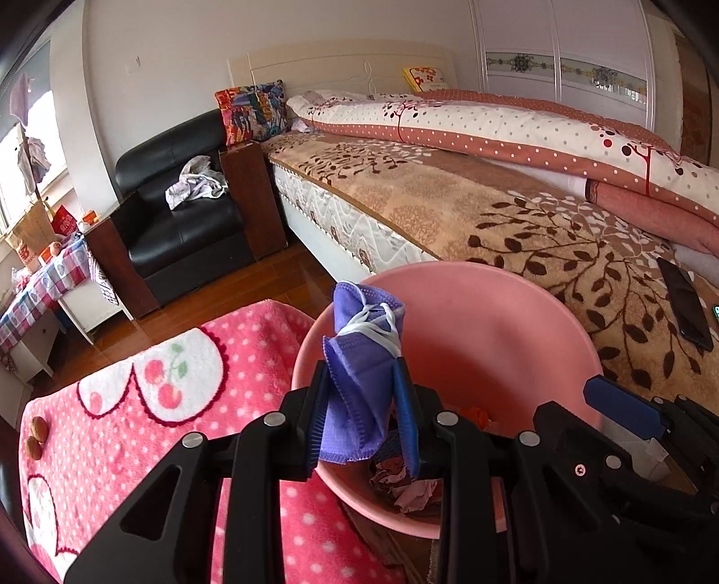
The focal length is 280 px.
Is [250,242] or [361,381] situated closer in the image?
[361,381]

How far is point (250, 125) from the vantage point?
1189mm

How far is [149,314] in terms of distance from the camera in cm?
109.2

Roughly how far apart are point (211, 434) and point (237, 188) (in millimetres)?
1069

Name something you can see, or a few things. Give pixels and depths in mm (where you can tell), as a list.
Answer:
- black phone (685, 303)
- checked cloth (40, 287)
- round pink plastic bin (472, 323): 266 mm
- cherry motif (169, 396): 201 mm
- rumpled pale cloth (193, 181): 1048 mm
- multicoloured printed cushion (251, 109): 1160 mm

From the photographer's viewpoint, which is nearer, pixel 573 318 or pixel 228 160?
pixel 573 318

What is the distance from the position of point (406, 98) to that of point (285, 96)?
710mm

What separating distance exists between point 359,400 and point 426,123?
658mm

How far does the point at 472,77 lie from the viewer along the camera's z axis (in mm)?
1831

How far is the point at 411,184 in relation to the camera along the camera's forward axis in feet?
1.49

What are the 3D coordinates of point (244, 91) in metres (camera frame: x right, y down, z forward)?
(-0.639, -1.124, 1.108)

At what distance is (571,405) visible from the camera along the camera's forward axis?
0.15 metres

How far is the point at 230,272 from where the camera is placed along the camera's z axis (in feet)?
3.88

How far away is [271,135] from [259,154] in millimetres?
444

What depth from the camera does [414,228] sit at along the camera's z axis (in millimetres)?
388

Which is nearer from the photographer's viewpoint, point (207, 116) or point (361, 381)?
point (361, 381)

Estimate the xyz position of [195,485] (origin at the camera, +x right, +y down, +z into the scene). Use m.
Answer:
(-0.042, 0.048, 0.048)

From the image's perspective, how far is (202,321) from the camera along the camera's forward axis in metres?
1.01
